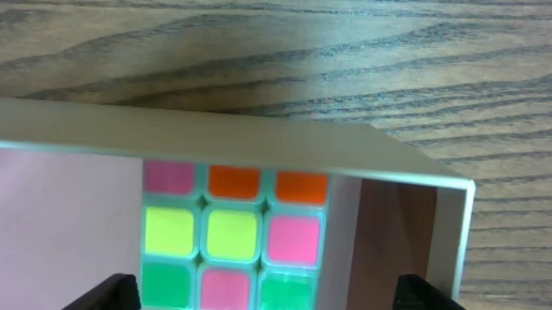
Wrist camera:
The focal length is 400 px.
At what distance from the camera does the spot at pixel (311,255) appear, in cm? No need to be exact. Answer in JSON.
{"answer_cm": 12}

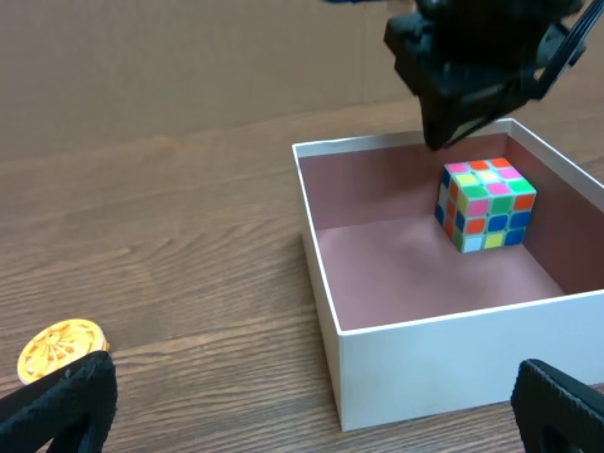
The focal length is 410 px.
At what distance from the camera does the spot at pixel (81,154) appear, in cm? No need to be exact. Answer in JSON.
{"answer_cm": 55}

